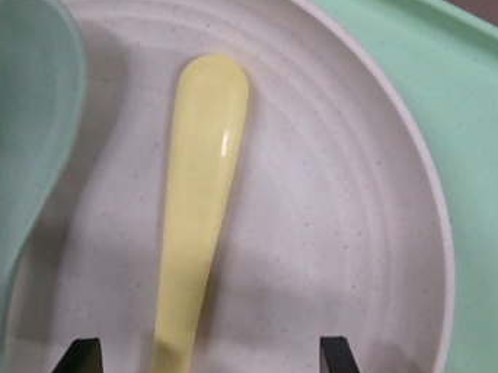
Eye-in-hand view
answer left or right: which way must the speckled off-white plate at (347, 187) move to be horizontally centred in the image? left
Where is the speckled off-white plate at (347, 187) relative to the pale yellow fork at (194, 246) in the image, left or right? right
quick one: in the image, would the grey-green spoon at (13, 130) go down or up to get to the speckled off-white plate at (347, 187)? down
